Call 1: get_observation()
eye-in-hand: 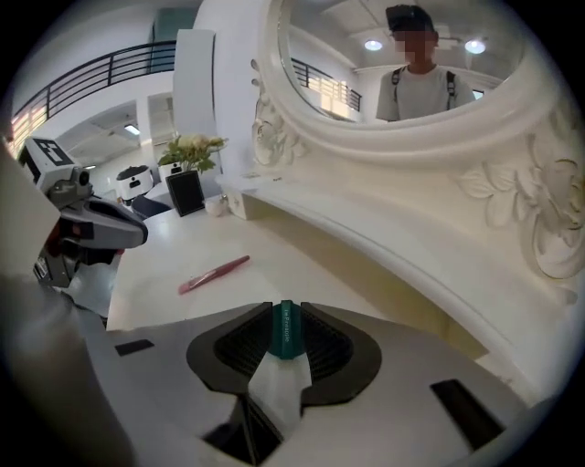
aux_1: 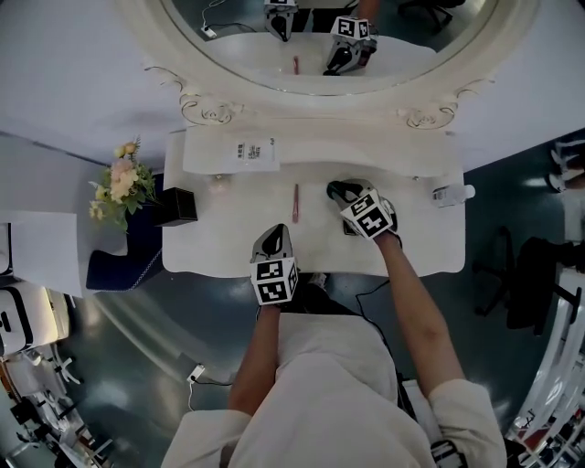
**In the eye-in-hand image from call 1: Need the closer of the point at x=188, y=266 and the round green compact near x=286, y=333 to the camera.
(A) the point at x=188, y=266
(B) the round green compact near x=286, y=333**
(B) the round green compact near x=286, y=333

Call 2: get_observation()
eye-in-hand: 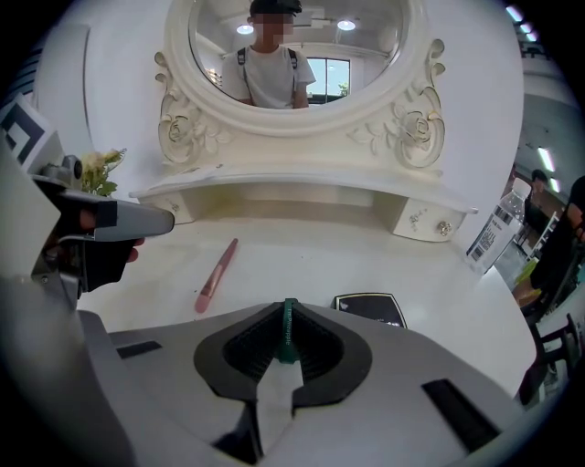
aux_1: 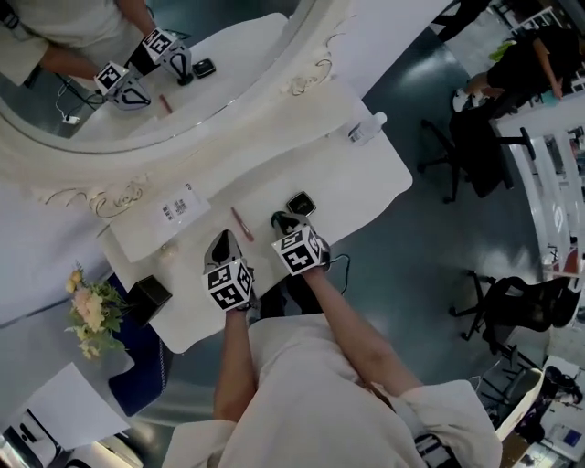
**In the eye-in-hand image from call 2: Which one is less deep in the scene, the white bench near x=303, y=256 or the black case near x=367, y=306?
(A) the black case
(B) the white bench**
(A) the black case

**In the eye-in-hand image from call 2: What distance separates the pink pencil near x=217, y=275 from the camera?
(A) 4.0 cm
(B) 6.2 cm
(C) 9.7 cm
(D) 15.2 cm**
(D) 15.2 cm

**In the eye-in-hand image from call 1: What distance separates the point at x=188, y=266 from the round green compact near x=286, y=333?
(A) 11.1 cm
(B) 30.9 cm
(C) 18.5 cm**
(C) 18.5 cm

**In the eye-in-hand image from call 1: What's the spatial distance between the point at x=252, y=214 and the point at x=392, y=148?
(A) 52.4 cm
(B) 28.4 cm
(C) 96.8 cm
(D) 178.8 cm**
(B) 28.4 cm

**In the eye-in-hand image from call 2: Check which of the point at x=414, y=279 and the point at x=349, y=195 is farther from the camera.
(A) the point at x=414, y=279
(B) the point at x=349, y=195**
(B) the point at x=349, y=195

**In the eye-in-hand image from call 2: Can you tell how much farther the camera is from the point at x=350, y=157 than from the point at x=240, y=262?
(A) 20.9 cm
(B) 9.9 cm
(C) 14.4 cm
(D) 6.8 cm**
(D) 6.8 cm

